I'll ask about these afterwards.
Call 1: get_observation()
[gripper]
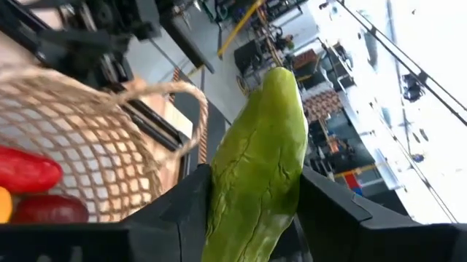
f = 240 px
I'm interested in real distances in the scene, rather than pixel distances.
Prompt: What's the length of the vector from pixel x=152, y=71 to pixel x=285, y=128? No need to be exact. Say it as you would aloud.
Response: two hundred forty-six centimetres

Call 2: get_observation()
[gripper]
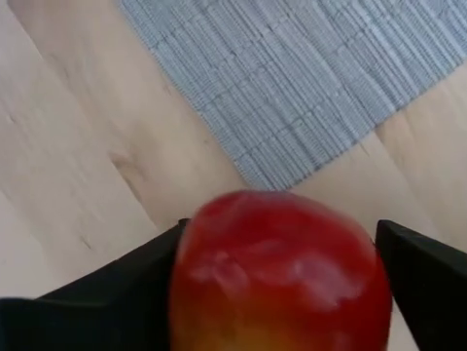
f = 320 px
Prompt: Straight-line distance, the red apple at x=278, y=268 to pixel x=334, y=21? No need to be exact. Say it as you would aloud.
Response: nine centimetres

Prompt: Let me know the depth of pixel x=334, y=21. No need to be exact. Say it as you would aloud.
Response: eleven centimetres

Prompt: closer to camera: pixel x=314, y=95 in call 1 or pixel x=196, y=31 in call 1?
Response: pixel x=196, y=31 in call 1

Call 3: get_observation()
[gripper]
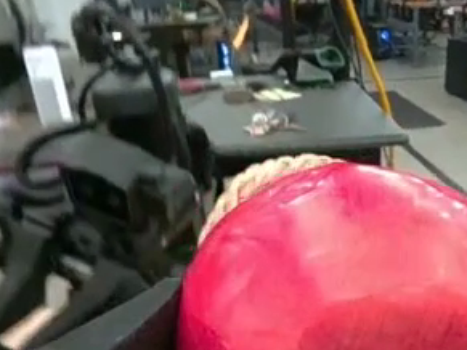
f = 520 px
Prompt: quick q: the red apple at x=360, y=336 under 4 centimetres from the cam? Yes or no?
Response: no

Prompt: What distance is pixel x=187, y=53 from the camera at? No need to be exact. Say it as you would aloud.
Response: three hundred seventy-four centimetres

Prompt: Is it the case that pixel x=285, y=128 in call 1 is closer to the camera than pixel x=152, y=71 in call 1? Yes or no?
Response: yes

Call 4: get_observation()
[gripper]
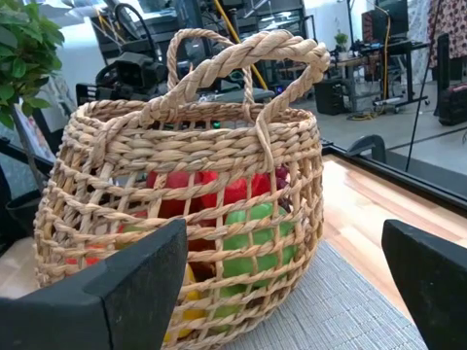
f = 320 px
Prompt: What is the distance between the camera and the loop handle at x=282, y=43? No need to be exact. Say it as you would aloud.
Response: fourteen centimetres

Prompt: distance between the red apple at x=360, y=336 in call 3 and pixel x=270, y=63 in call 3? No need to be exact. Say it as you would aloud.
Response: one hundred twenty-eight centimetres

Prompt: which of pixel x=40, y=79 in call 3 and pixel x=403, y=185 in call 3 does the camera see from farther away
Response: pixel x=40, y=79 in call 3

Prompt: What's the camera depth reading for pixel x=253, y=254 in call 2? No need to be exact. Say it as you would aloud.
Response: seven centimetres

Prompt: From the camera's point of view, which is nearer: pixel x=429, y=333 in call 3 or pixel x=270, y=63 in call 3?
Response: pixel x=429, y=333 in call 3

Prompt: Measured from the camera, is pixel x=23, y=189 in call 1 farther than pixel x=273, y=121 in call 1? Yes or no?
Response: yes

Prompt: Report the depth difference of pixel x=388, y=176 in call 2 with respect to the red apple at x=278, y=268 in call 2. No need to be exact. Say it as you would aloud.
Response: five centimetres

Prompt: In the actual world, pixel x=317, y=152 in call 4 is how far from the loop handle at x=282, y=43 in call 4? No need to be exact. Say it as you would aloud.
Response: seventeen centimetres

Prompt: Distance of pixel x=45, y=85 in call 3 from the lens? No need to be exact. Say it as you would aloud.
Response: three hundred three centimetres

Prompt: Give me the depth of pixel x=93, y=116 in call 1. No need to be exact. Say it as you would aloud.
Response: thirty-four centimetres

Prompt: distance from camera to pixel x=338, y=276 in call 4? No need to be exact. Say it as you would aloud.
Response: thirty-five centimetres

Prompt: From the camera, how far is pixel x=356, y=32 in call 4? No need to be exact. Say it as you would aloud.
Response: four hundred ninety-four centimetres

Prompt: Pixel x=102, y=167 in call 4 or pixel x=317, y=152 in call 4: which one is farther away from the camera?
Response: pixel x=317, y=152 in call 4

